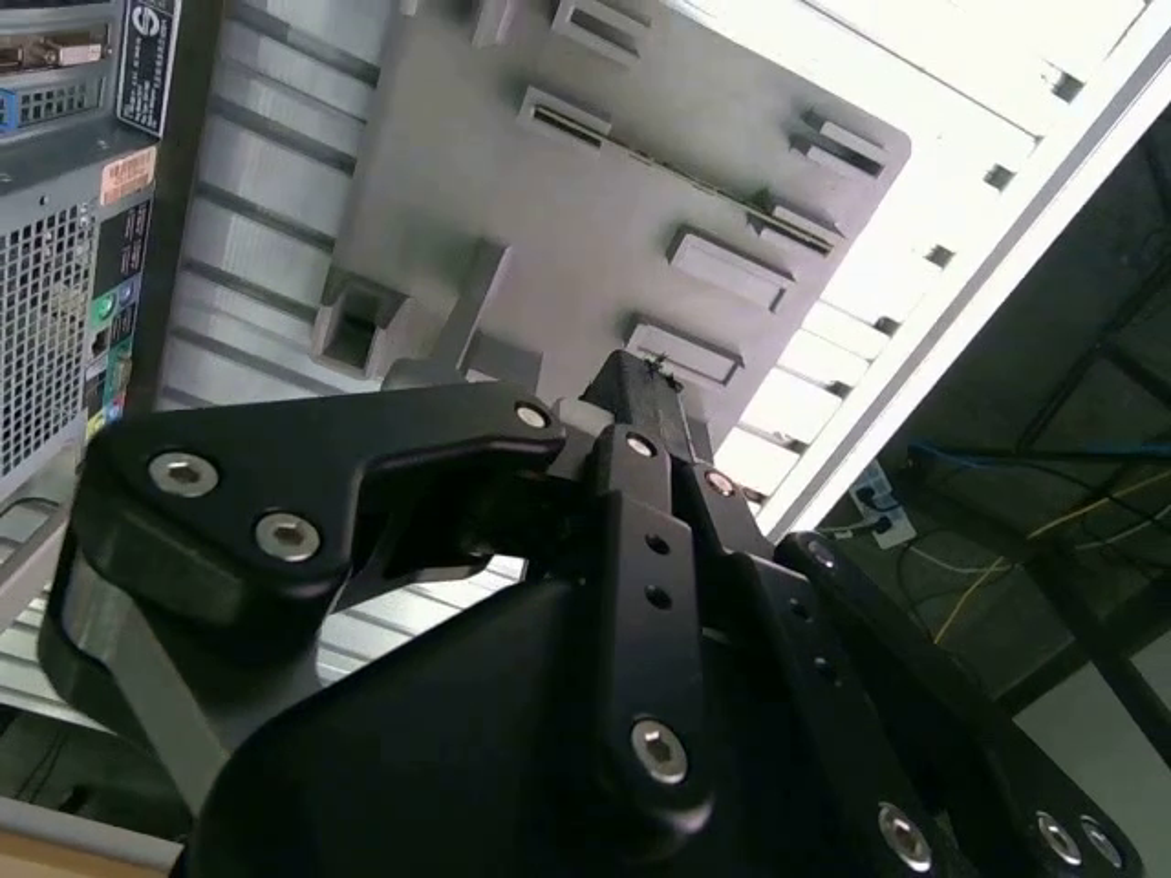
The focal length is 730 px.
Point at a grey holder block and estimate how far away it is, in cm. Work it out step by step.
Location: (359, 328)
Edges: (339, 371), (376, 283)
Size in the image = √((376 − 339)² + (371 − 283)²) = 95 px
Physical size ≈ 4.6 cm
Distance = focal length × physical size / size in the image = 730 × 4.6 / 95 = 35.3 cm
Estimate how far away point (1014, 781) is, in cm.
8.4
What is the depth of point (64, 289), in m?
0.28
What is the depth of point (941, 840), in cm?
6.8
